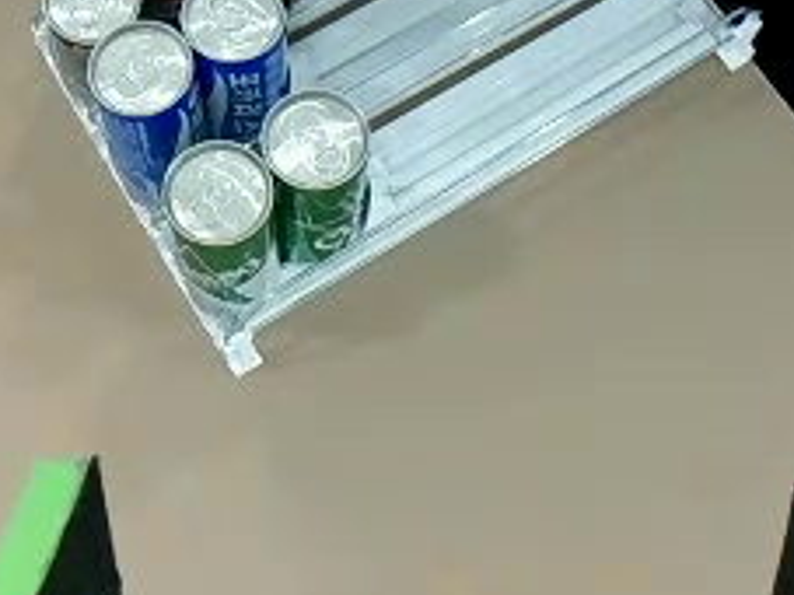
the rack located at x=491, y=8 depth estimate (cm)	78.0
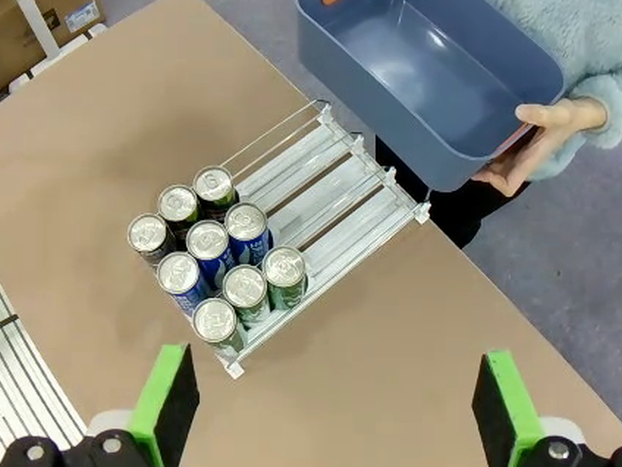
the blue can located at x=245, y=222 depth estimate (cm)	63.9
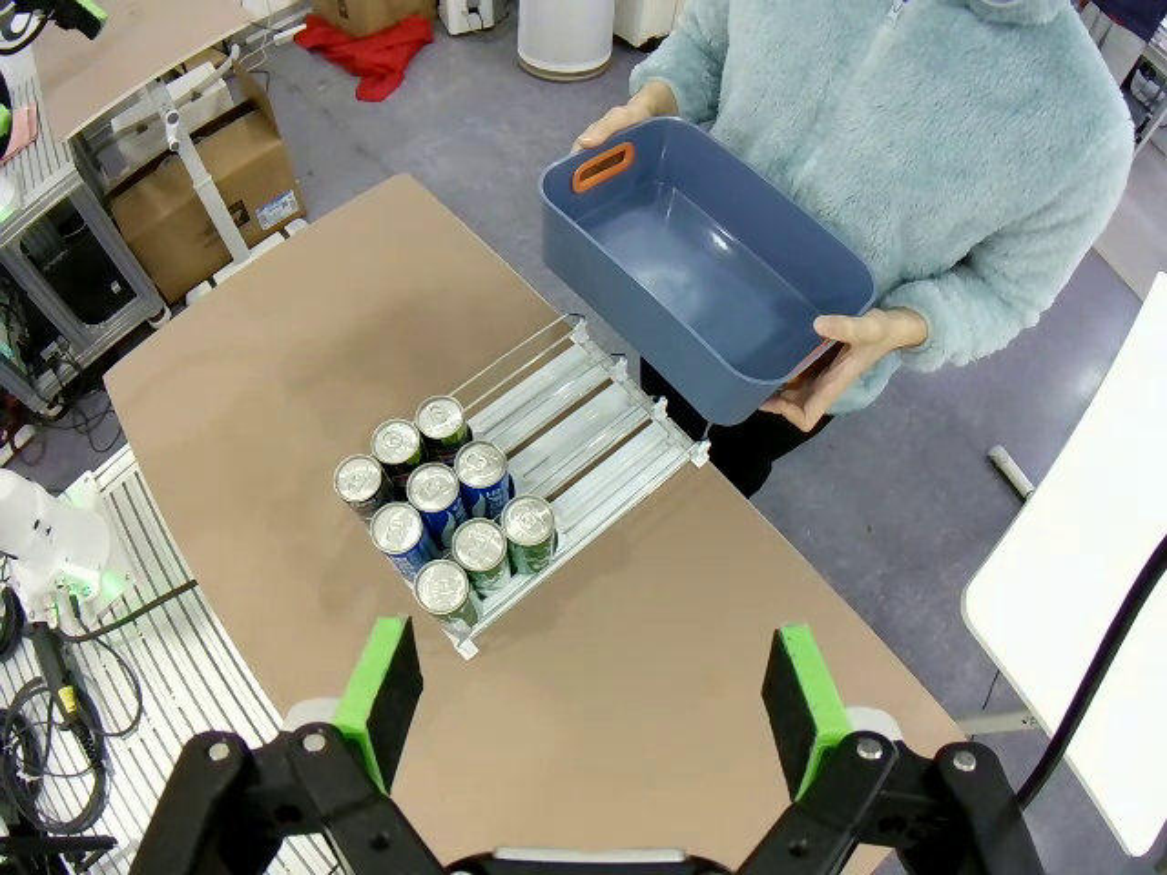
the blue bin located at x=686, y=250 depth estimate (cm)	66.6
